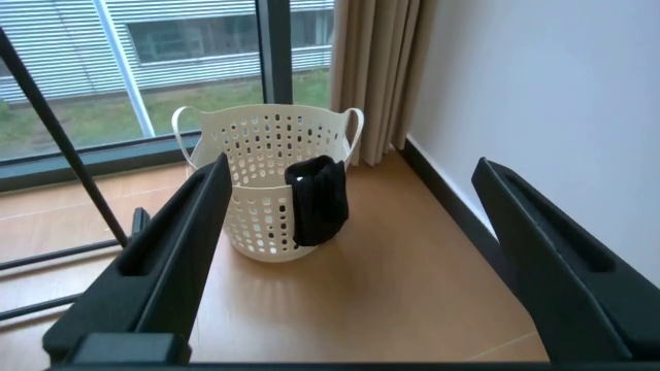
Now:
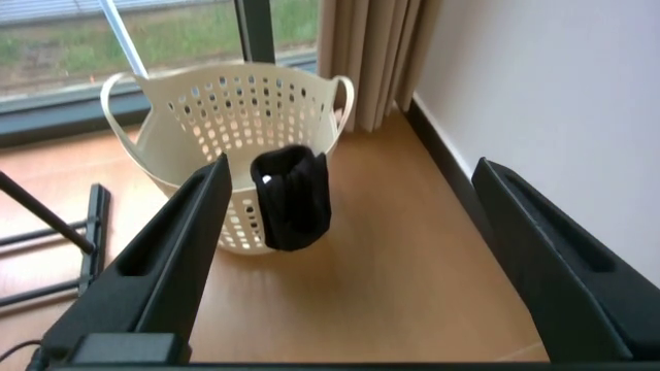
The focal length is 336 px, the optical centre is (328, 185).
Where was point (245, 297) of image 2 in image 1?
[271, 299]
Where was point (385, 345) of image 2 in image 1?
[399, 337]
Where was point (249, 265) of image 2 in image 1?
[273, 274]
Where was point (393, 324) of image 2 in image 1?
[405, 319]
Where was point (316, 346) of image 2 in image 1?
[336, 339]
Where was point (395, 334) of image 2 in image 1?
[407, 327]
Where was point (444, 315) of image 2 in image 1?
[450, 311]
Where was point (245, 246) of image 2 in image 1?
[273, 251]
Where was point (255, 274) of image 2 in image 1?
[279, 280]
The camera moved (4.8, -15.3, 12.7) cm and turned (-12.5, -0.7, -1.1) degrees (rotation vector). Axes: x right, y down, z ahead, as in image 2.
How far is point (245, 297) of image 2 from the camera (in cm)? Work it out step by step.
In image 1: (271, 299)
Lens distortion: small
With the camera's turn undone = (271, 299) rotated by (12.5, 0.7, 1.1) degrees = (276, 221)
Shift in y = 221 - 297 = -76 px
Pixels from centre = 221 - 185 = 36 px
Depth = (focal length * move down - pixels from centre * move ahead) / shift = (336 * (-15.3) - 36 * 12.7) / (-76) = (-5140.8 - 457.2) / (-76) = -5598 / (-76) = 73.7 cm
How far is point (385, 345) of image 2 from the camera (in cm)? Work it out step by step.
In image 1: (399, 337)
Lens distortion: small
With the camera's turn undone = (399, 337) rotated by (12.5, 0.7, 1.1) degrees = (396, 257)
Shift in y = 257 - 345 = -88 px
Pixels from centre = 257 - 185 = 72 px
Depth = (focal length * move down - pixels from centre * move ahead) / shift = (336 * (-15.3) - 72 * 12.7) / (-88) = (-5140.8 - 914.4) / (-88) = -6055.2 / (-88) = 68.8 cm
